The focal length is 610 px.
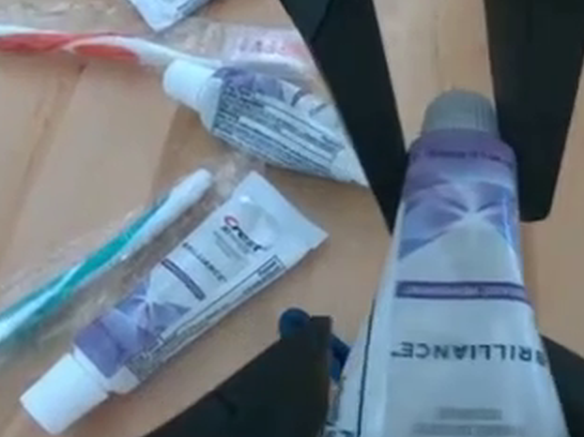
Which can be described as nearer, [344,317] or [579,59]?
[579,59]

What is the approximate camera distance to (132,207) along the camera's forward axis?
0.763 feet

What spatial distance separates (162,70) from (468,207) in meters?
0.20

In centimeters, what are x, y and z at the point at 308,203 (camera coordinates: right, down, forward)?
(0.7, -0.5, 22.2)

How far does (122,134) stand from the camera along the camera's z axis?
0.828ft

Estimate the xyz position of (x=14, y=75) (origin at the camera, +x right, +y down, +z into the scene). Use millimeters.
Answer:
(-118, -61, 279)

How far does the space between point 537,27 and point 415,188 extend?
3.5cm

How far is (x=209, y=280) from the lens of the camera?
0.20 metres

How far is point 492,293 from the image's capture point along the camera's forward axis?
7.6 centimetres

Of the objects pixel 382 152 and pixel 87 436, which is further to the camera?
pixel 87 436

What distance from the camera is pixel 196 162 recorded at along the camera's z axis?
240mm

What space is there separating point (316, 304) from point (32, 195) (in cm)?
11.8

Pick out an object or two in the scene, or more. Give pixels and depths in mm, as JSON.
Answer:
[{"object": "teal toothbrush", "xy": [49, 308], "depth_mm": 210}, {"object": "red toothbrush", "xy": [49, 42], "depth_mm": 277}]

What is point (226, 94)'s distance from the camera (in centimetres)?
23.3

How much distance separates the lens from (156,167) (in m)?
0.24

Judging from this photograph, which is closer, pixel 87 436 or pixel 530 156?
pixel 530 156

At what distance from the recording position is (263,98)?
22.8 cm

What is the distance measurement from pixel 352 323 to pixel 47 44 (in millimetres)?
183
